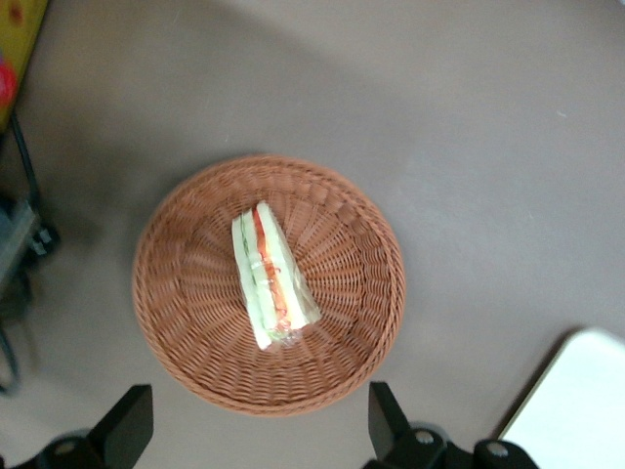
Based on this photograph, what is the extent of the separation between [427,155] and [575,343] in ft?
1.006

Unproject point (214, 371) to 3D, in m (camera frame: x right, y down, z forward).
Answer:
(-0.119, 0.156, 0.446)

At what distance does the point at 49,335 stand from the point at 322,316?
34.1 centimetres

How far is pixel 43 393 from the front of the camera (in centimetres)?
48.2

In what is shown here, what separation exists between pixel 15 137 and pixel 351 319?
434mm

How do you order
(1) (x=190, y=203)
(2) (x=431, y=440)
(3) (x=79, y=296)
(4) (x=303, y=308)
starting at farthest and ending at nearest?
(3) (x=79, y=296)
(1) (x=190, y=203)
(4) (x=303, y=308)
(2) (x=431, y=440)

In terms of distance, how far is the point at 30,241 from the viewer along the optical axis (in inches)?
16.18

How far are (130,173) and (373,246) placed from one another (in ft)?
0.950

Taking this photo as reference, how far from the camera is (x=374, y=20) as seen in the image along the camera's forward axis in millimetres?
411

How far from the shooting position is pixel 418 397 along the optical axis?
0.494 metres

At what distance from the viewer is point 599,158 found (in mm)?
442

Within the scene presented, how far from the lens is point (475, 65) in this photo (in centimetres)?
42.1

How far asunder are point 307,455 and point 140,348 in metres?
0.262

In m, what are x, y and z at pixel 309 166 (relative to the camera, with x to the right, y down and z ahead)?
(-0.006, -0.073, 0.382)

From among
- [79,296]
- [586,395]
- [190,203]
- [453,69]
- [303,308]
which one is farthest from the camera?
[586,395]

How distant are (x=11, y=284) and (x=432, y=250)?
1.646ft

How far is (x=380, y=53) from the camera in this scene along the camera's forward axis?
0.417m

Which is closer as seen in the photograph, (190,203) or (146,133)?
(190,203)

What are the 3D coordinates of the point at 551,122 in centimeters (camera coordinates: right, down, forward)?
(27.2, -13.5, 43.3)

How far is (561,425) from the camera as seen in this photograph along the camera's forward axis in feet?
1.641

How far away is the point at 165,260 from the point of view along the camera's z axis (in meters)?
0.421

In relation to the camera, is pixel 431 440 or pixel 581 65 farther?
pixel 581 65

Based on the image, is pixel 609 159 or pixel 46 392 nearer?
pixel 609 159
